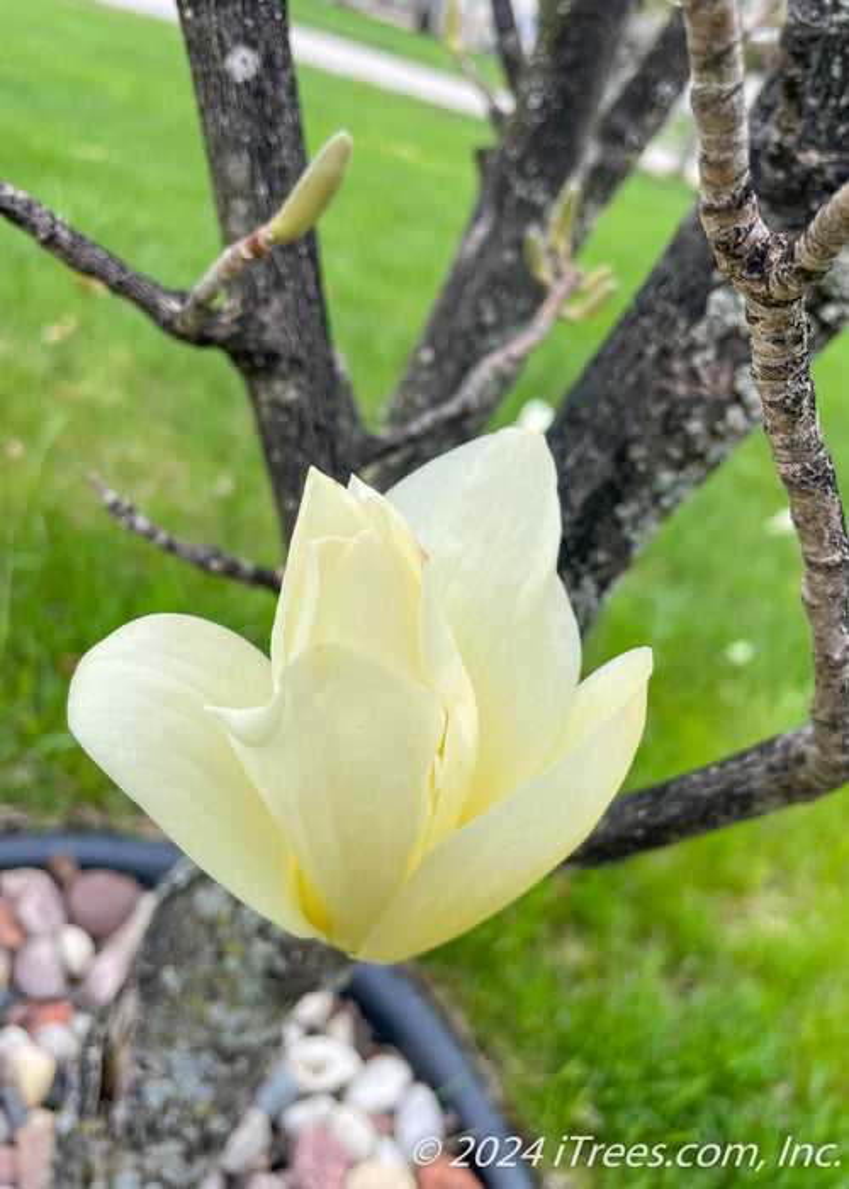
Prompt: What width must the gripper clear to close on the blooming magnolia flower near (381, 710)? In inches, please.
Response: 3.2 inches.

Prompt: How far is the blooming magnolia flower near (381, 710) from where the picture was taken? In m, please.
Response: 0.244 metres.

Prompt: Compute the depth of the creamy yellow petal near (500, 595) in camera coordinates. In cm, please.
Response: 27.0 centimetres.

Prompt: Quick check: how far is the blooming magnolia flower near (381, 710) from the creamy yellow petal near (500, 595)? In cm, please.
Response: 3.8 centimetres.

